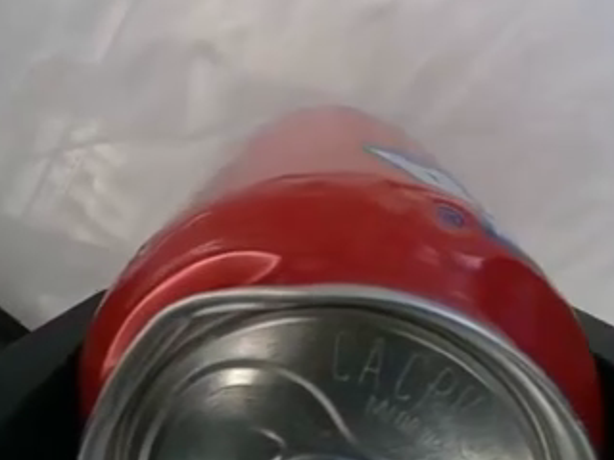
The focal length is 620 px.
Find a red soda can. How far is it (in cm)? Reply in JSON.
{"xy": [342, 390], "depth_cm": 6.6}
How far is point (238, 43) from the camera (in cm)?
18.6
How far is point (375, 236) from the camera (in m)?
0.068
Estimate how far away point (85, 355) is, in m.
0.077
